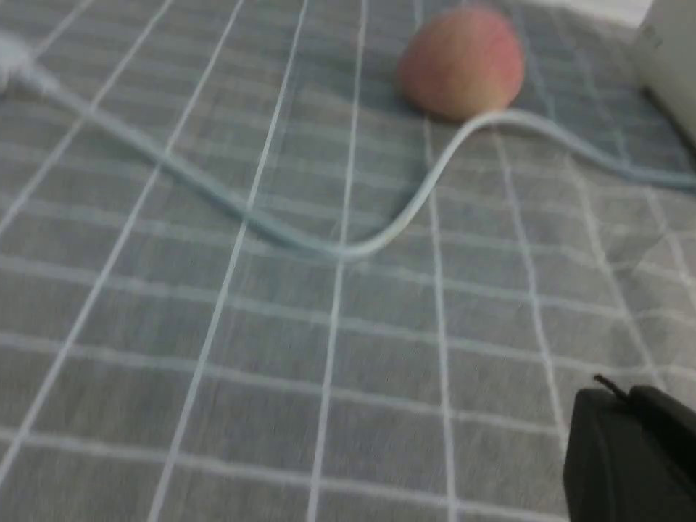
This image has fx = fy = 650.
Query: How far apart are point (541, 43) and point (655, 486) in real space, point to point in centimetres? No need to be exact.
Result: 57 centimetres
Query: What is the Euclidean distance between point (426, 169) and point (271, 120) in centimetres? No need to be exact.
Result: 10 centimetres
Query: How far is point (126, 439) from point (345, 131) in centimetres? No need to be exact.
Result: 24 centimetres
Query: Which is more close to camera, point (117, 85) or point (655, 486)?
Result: Point (655, 486)
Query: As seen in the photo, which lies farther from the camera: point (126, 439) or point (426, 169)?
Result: Point (426, 169)
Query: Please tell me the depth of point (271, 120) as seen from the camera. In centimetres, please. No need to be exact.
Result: 40 centimetres
